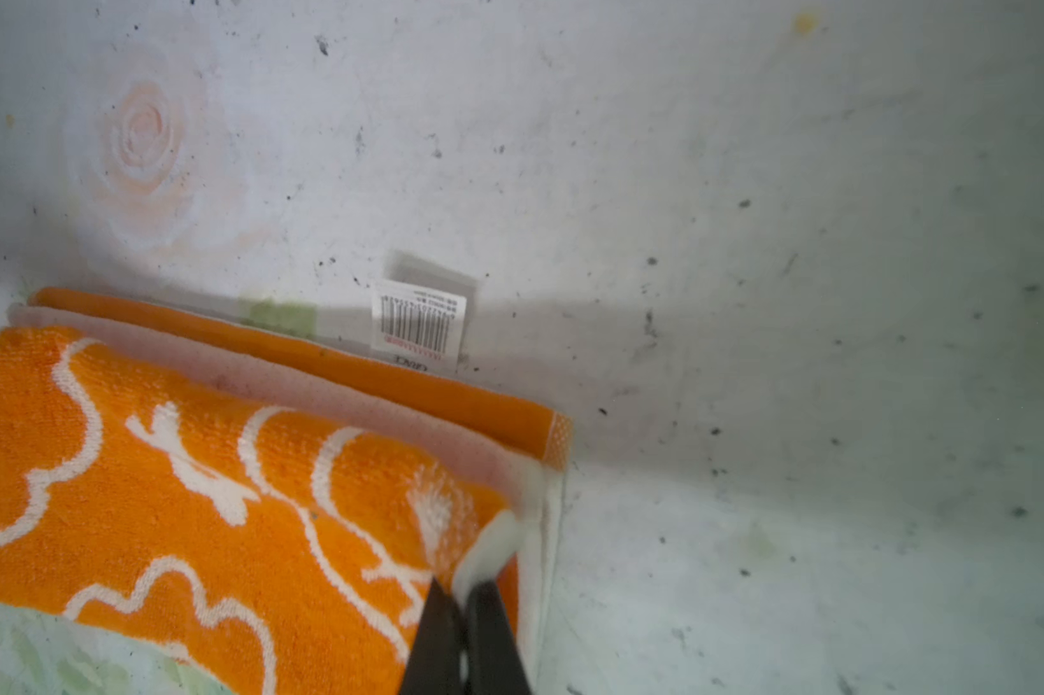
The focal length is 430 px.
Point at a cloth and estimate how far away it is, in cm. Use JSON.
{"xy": [239, 529], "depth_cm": 15.2}
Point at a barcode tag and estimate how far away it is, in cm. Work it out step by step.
Position in the image: (417, 314)
Edges: (407, 366), (421, 286)
Span in the image = sqrt((421 - 407)^2 + (366 - 286)^2) = 81 px
True span: about 2.4 cm
Depth = focal length * true span / span in the image = 430 * 2.4 / 81 = 12.7 cm
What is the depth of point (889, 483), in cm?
9.8
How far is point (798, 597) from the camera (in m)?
0.108
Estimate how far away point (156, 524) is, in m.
0.165
